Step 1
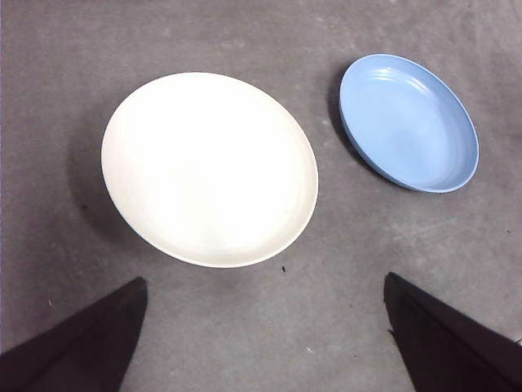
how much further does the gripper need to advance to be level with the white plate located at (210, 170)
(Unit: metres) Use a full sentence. Counting only the direction the gripper points, the white plate located at (210, 170) is ahead of the jaw tips by 0.247 m.
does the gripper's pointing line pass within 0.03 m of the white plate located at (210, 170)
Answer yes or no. No
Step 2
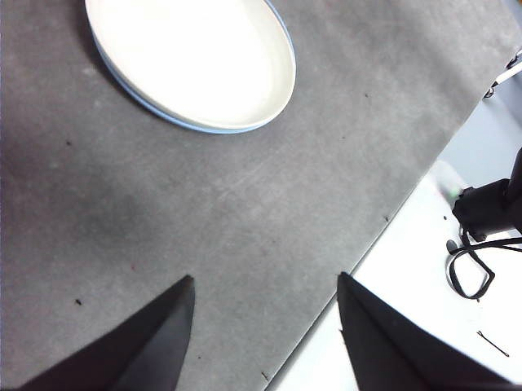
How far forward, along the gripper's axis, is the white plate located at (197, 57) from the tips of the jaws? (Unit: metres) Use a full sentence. The remaining forward travel before the fingers are even with the white plate located at (197, 57) is 0.289 m.
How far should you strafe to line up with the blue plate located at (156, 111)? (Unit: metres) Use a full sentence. The left-right offset of the blue plate located at (156, 111) with respect to the end effector is 0.097 m to the left.
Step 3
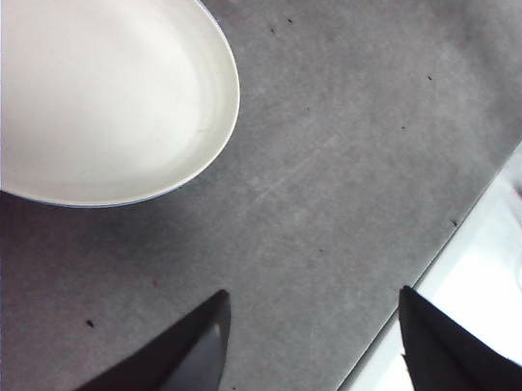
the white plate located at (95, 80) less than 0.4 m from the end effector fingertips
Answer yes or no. Yes
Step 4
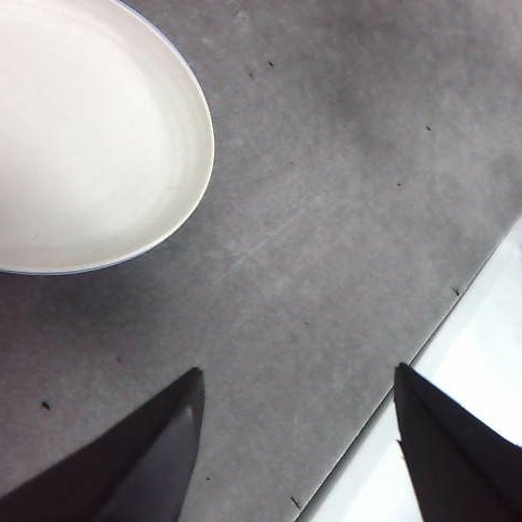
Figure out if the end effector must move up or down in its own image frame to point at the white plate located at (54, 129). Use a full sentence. The gripper, to aim squarely at the white plate located at (54, 129), must move in the image up.
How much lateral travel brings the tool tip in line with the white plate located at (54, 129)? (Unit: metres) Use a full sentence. The arm's lateral step to align the jaws with the white plate located at (54, 129) is 0.151 m to the left.
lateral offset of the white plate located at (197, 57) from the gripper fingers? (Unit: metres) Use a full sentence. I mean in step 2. The side-to-side move that centers the gripper on the white plate located at (197, 57) is 0.071 m to the left.
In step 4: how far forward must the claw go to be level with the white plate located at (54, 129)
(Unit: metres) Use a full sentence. Along the tool axis, the white plate located at (54, 129) sits beyond the tool tip by 0.207 m.
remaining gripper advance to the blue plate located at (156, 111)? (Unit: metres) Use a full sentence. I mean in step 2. Along where the gripper points, the separation between its tips and the blue plate located at (156, 111) is 0.223 m.
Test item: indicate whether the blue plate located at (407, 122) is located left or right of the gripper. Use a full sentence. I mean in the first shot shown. To line up with the blue plate located at (407, 122), the gripper must shift right.
